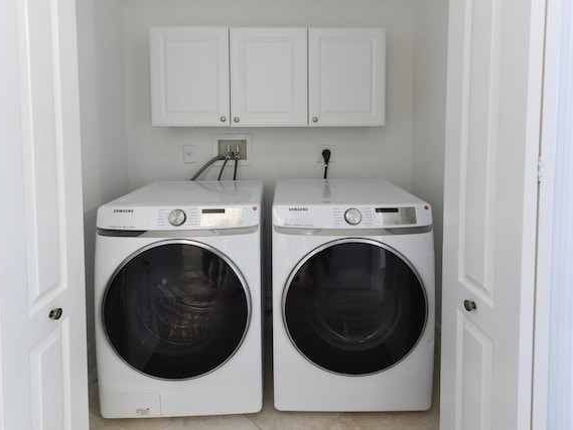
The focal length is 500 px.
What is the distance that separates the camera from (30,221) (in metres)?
1.10

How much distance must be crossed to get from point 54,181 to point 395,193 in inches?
53.6

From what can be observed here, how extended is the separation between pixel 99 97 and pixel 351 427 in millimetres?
1811

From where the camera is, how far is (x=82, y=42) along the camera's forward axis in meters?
2.12

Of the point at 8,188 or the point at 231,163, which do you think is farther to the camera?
the point at 231,163

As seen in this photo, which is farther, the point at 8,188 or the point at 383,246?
the point at 383,246

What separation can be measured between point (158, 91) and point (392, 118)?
4.10 feet

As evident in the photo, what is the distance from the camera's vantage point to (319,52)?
7.91 ft

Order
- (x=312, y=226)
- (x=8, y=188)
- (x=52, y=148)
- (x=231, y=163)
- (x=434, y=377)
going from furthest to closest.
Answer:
(x=231, y=163) → (x=434, y=377) → (x=312, y=226) → (x=52, y=148) → (x=8, y=188)

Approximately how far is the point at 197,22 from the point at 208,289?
152 centimetres

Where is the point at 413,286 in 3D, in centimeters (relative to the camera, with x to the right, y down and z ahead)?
(48, 27, 190)

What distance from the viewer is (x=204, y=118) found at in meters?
2.42

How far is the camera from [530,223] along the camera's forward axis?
1.00 meters

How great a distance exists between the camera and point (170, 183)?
248 cm

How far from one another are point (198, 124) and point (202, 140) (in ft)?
0.93

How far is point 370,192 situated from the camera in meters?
2.16

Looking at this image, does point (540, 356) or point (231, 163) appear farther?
point (231, 163)

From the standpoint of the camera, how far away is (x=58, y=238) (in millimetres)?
1252

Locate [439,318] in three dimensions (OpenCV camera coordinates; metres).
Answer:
(0.75, 0.51, 2.48)

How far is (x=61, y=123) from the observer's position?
125cm

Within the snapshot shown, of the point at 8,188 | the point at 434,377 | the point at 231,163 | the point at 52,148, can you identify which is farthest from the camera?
the point at 231,163

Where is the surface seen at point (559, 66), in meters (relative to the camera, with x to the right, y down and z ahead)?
(0.53, -0.29, 0.98)

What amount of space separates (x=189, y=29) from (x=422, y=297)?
63.0 inches
